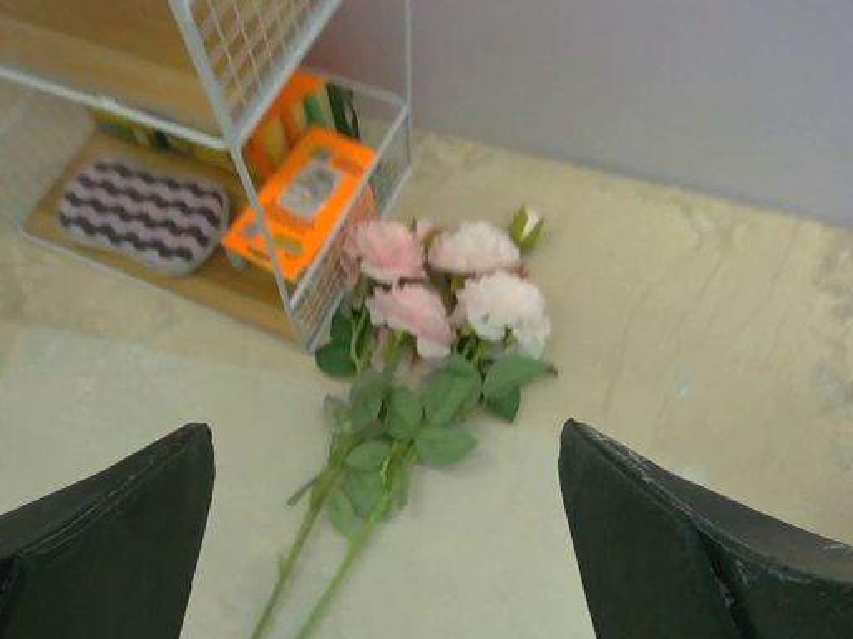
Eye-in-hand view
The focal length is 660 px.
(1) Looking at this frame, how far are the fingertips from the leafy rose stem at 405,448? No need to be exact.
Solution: Approx. 33 centimetres
